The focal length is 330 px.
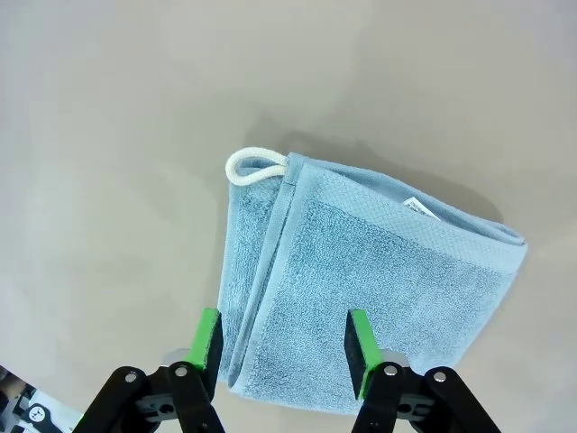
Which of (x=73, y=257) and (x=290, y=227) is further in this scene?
(x=73, y=257)

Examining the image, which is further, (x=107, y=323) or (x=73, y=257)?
(x=107, y=323)

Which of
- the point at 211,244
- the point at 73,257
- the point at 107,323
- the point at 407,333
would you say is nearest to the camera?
the point at 407,333

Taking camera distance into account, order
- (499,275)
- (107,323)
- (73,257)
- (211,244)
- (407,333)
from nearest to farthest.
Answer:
(499,275), (407,333), (211,244), (73,257), (107,323)

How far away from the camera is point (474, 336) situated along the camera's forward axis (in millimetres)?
190

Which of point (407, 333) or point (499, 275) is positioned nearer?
point (499, 275)

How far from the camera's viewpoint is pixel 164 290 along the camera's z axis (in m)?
0.226

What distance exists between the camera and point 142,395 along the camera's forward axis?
0.084 meters

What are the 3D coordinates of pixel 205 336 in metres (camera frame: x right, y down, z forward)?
(-0.031, 0.041, 0.112)

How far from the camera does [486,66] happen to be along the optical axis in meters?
0.145

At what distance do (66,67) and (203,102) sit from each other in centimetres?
11.2

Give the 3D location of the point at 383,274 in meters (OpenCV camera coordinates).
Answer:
(0.052, 0.028, 0.174)

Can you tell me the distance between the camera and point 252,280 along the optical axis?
7.47 inches

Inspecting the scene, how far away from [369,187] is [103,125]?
169 mm

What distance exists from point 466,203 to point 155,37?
0.689 ft

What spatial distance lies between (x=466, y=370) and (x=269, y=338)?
6.90 inches

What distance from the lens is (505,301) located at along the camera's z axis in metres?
0.201

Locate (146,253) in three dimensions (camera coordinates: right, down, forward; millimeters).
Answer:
(-101, 21, 216)

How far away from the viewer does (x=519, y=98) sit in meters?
0.148

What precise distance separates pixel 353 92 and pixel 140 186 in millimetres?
143

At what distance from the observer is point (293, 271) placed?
0.591ft

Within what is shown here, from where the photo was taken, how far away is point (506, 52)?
0.139 m
